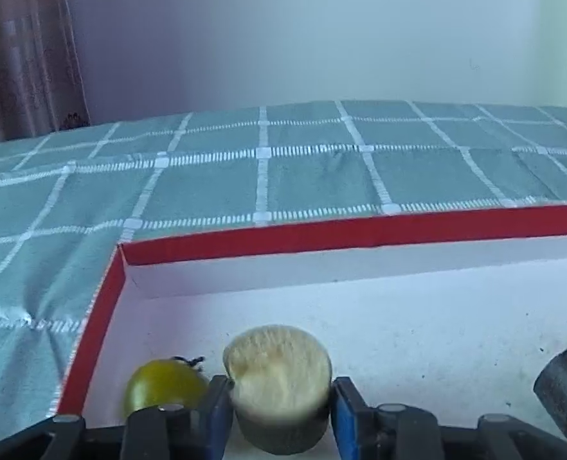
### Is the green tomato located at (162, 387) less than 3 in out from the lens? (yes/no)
No.

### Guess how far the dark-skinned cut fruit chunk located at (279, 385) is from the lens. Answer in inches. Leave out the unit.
5.3

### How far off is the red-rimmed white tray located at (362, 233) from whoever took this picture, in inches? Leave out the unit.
9.7

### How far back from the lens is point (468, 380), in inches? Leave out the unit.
7.4

